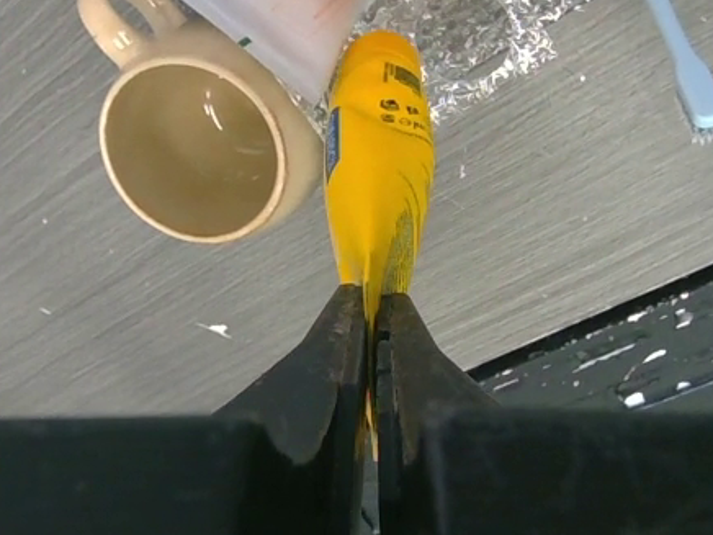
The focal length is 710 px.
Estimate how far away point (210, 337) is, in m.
0.462
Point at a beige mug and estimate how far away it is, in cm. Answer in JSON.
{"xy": [205, 131], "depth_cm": 37.6}
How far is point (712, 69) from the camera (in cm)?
34.3
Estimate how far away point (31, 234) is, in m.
0.448
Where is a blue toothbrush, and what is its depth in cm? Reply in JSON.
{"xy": [695, 103], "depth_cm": 20.4}
